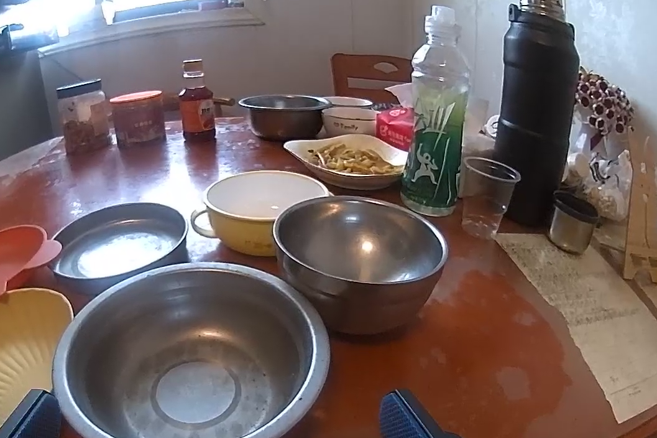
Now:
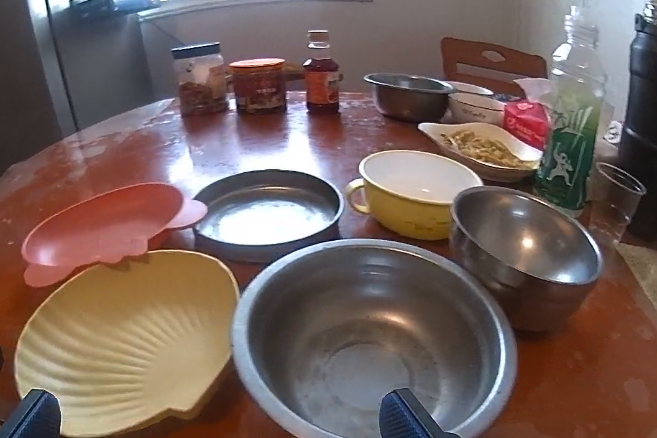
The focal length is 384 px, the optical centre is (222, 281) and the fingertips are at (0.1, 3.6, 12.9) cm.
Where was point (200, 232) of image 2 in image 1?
[58, 269]
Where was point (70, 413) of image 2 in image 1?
out of view
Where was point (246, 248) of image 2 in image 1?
[96, 281]
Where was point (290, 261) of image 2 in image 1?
[113, 292]
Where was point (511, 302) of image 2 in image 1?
[337, 309]
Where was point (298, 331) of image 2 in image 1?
[124, 357]
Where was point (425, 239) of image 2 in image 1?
[264, 255]
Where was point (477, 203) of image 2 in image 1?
[309, 215]
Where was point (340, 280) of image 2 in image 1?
[164, 304]
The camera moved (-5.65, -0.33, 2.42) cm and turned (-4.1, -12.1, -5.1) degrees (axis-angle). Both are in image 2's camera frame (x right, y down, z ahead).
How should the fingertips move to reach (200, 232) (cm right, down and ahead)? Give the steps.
Same point in image 1: (58, 269)
Lens distortion: too large to triangulate
Depth ≈ 30.0 cm
Right of the camera = (x − centre x) × depth / focal length = (200 − 222) × 30.0 / 384 = -1.7 cm
Down from the camera = (y − centre y) × depth / focal length = (232 − 281) × 30.0 / 384 = -3.8 cm
Offset = (right, down, depth) − fingertips = (-1.7, -3.8, 30.0) − (0.1, 3.6, 12.9) = (-1.8, -7.4, 17.1) cm
Between the fingers? no
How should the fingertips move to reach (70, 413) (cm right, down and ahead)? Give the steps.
Same point in image 1: out of view, so can't triangulate
Depth ≈ 19.3 cm
Right of the camera ≈ -8.5 cm
Down from the camera ≈ 7.3 cm
Offset = (right, down, depth) − fingertips = (-8.5, 7.3, 19.3) − (0.1, 3.6, 12.9) = (-8.6, 3.7, 6.4) cm
Between the fingers? no
